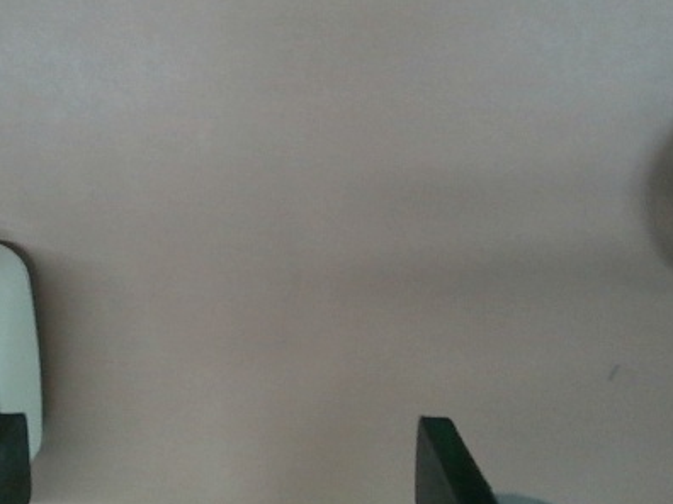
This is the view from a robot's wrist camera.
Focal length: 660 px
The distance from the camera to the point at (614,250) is 69.8 centimetres.
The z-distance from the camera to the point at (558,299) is 70.4 centimetres.
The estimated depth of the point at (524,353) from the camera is 71.3 centimetres.
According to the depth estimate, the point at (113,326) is 66.5 centimetres from the camera.
